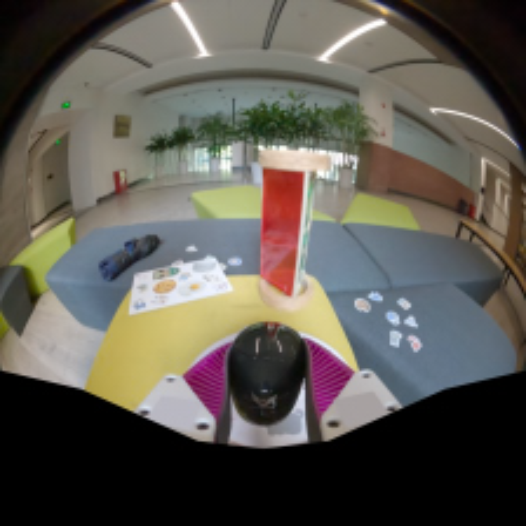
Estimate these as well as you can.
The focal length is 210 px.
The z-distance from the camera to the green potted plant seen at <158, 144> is 496.4 cm.
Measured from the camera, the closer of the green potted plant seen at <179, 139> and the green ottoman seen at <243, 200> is the green ottoman.
